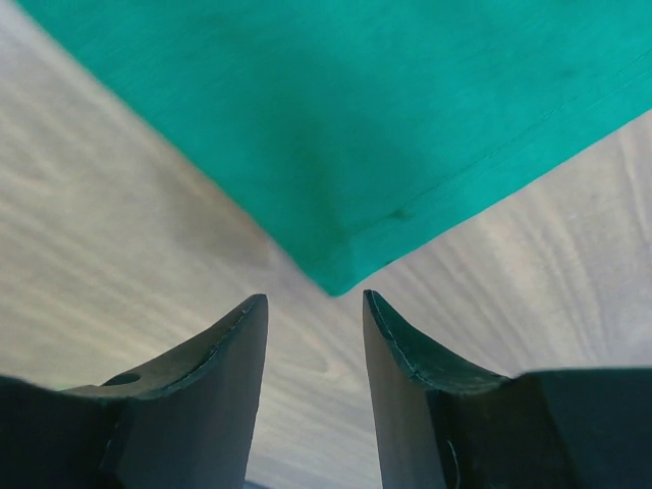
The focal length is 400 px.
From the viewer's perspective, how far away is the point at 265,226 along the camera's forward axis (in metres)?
0.150

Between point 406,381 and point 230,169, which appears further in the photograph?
point 230,169

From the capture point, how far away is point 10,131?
0.117 meters

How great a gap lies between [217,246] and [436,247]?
89 millimetres

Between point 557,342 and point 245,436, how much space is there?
197 mm

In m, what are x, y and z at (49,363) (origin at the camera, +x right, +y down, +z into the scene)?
(-0.126, 0.052, 0.179)

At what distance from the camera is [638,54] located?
12.9cm

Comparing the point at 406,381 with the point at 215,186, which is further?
the point at 215,186

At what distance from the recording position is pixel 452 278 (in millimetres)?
182

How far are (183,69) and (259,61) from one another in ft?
0.070

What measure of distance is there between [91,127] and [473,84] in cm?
11.9

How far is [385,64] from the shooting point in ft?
0.396

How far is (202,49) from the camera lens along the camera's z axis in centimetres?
11.1

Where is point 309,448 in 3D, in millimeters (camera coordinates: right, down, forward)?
(-12, 132, 264)

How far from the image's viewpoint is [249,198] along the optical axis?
0.466 ft

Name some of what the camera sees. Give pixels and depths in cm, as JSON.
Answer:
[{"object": "green t-shirt", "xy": [336, 122], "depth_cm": 13.0}]

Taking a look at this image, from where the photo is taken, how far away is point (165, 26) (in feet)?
0.349
